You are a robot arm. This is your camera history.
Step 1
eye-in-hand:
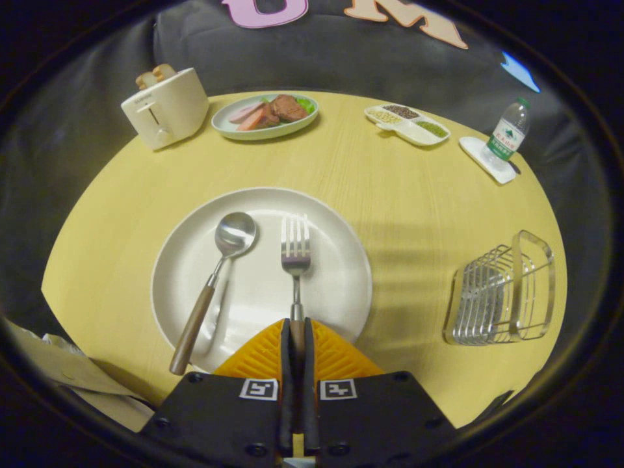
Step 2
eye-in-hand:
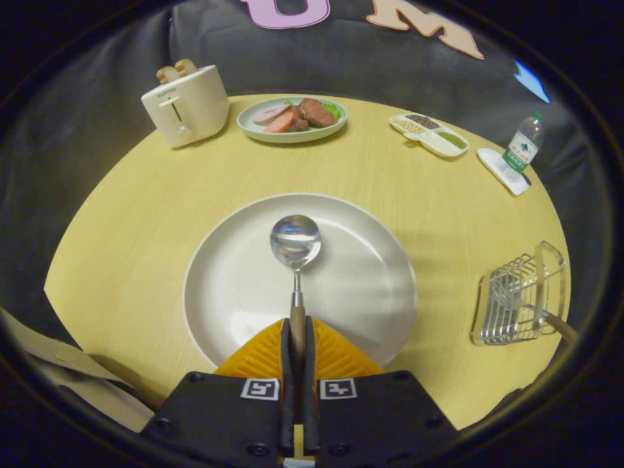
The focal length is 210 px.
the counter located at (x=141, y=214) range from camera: 0.266 m
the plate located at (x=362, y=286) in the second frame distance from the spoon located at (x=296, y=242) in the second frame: 0.082 m
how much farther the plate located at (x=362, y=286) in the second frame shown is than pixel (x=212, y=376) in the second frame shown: 0.140 m
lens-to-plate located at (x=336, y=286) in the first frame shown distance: 0.204 m
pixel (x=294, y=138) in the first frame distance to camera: 0.336 m
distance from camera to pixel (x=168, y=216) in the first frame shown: 0.261 m
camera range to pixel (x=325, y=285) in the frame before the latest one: 0.207 m
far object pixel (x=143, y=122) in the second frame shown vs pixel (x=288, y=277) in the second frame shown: pixel (x=143, y=122) in the second frame shown
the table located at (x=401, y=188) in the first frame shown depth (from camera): 0.273 m
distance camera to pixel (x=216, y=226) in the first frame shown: 0.235 m
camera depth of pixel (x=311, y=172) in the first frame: 0.289 m
